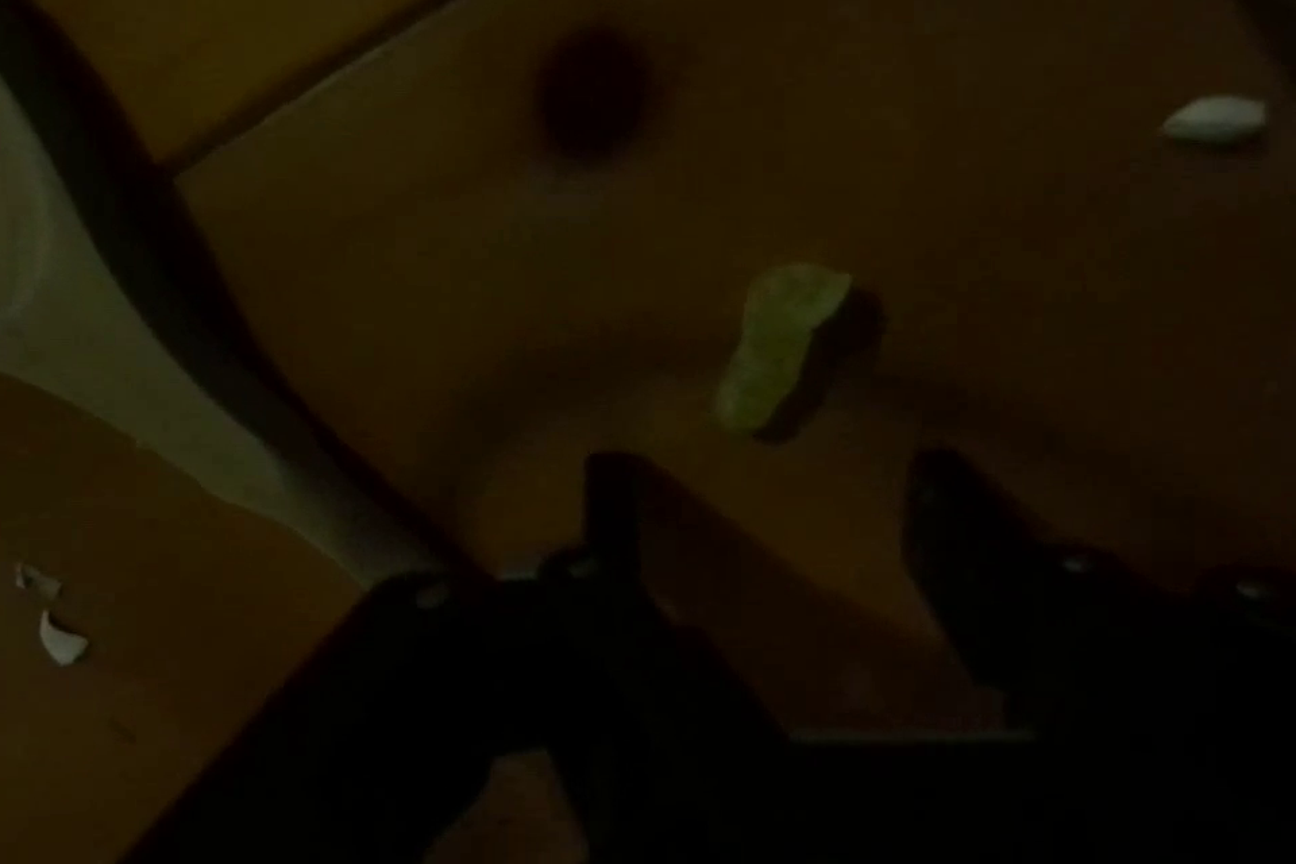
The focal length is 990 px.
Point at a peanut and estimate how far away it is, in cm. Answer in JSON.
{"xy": [778, 353], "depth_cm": 15.5}
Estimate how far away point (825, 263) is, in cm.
14.9
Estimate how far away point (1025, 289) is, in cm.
14.9
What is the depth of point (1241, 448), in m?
0.161
